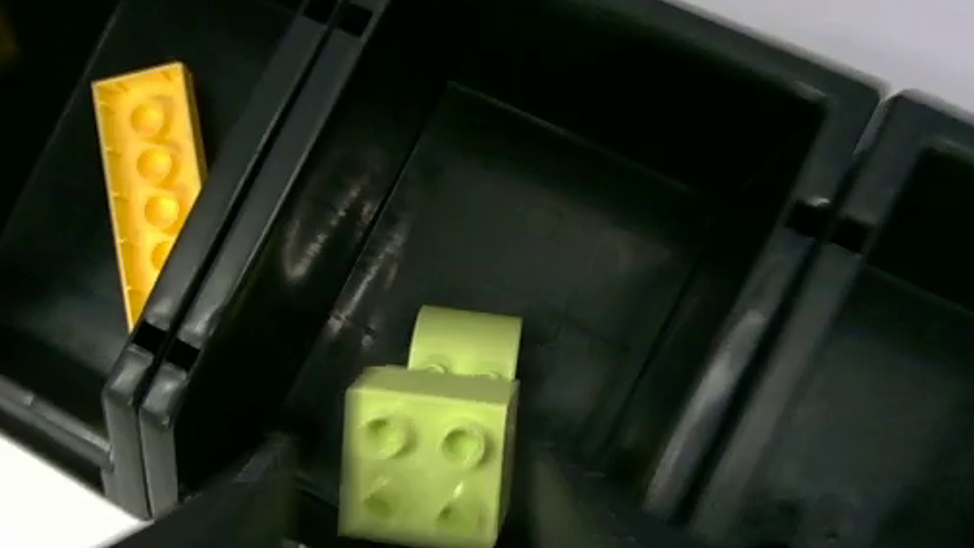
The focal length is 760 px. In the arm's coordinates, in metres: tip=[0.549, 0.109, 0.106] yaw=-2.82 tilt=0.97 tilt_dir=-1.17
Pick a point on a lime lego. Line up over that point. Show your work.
Lime lego: at (429, 456)
Going straight down, the gripper lands at: (438, 455)
Error right in the picture ≈ -0.002 m
Error up in the picture ≈ 0.000 m
Picture right, in the arm's axes = (cos(yaw), sin(yaw)) = (cos(-2.82), sin(-2.82)) = (-0.949, -0.316)
Picture up, in the arm's axes = (-sin(yaw), cos(yaw)) = (0.316, -0.949)
Move = error right × picture right + error up × picture up = -0.002 × (-0.949, -0.316) + 0.000 × (0.316, -0.949) = (0.002, 0.001) m
New position = tip + move = (0.549, 0.109) + (0.002, 0.001) = (0.551, 0.110) m
Distance to move = √(0.002² + 0.001²) = 0.002 m
Lined up before moving (within 0.02 m)? 0.002 < 0.02, so yes
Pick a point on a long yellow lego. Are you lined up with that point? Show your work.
Long yellow lego: at (147, 166)
Going straight down, the gripper lands at: (438, 455)
Error right in the picture ≈ -0.095 m
Error up in the picture ≈ 0.092 m
Picture right, in the arm's axes = (cos(yaw), sin(yaw)) = (cos(-2.82), sin(-2.82)) = (-0.949, -0.316)
Picture up, in the arm's axes = (-sin(yaw), cos(yaw)) = (0.316, -0.949)
Move = error right × picture right + error up × picture up = -0.095 × (-0.949, -0.316) + 0.092 × (0.316, -0.949) = (0.119, -0.057) m
New position = tip + move = (0.549, 0.109) + (0.119, -0.057) = (0.668, 0.052) m
Distance to move = √(0.119² + (-0.057)²) = 0.132 m
Lined up (within 0.02 m)? 0.132 ≥ 0.02, so no
